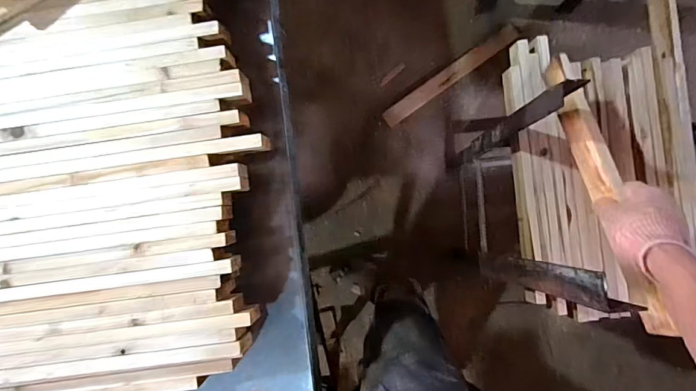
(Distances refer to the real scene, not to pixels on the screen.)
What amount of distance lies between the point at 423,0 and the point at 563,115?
84.1 cm

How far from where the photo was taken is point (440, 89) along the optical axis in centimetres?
126.9

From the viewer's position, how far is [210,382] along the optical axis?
0.658m

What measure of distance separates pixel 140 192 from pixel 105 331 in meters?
0.200

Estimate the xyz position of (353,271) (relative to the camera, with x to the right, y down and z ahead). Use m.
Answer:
(0.014, 0.234, 1.287)

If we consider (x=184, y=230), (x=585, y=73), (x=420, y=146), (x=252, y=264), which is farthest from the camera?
(x=420, y=146)

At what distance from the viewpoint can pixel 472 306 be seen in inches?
50.30

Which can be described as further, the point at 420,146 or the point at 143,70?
the point at 420,146

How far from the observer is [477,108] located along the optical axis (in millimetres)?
1330

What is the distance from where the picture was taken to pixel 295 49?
134.0cm

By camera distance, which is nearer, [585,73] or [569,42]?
[585,73]

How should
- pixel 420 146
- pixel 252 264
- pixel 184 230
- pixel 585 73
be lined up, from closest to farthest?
pixel 184 230 < pixel 252 264 < pixel 585 73 < pixel 420 146

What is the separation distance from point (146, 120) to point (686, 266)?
0.678 metres

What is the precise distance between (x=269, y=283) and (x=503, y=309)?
2.888ft

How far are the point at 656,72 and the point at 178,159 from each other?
0.859 m

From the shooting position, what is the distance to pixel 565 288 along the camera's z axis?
1.948 ft

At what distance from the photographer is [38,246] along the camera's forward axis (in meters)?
0.576

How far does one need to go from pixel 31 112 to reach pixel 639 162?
1028 mm

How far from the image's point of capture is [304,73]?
1.317 m

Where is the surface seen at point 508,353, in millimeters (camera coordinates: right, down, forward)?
(481, 473, 1279)

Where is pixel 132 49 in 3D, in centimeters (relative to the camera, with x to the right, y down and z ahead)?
(-31.5, -21.4, 59.3)

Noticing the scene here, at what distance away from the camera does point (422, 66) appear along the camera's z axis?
129.1cm

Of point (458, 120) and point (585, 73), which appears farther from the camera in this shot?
point (458, 120)
